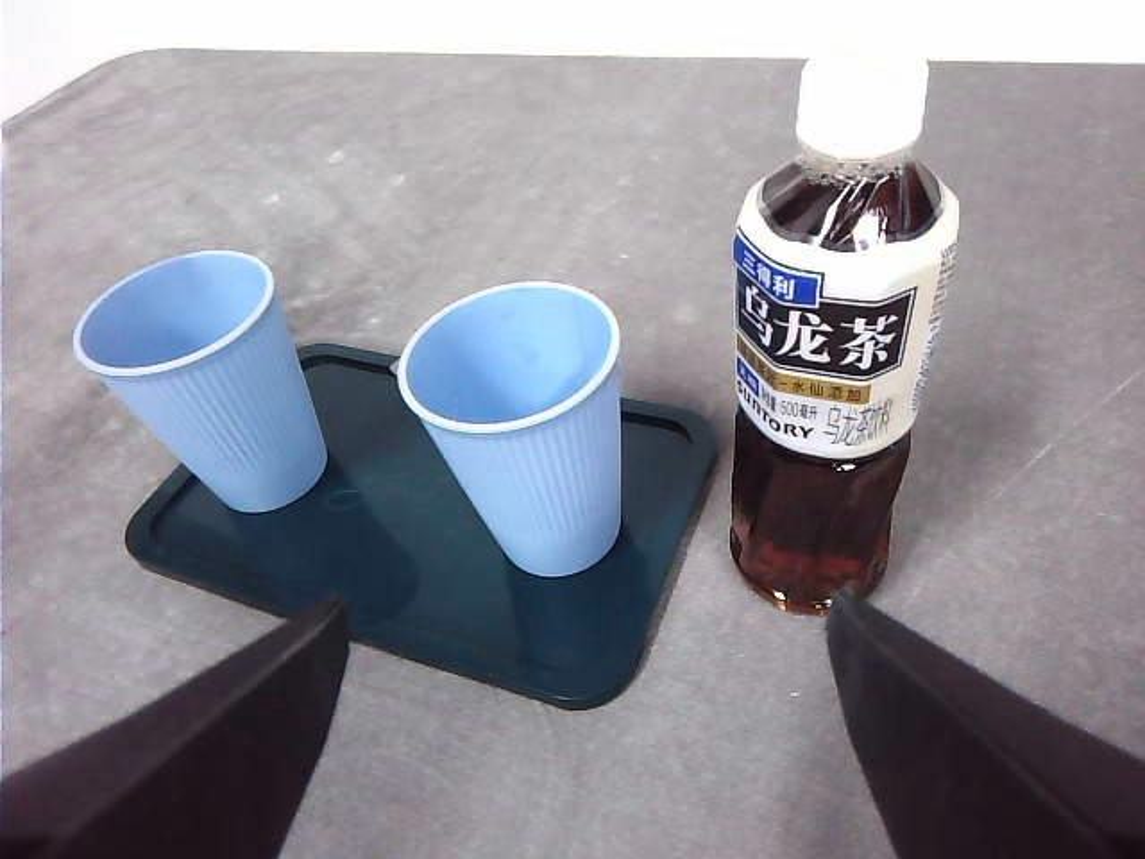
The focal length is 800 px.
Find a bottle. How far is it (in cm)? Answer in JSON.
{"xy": [845, 246], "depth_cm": 20.5}
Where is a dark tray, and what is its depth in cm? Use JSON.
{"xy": [387, 535], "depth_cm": 37.4}
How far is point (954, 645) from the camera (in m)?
0.307
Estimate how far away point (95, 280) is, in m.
0.568
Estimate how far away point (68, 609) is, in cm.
37.6
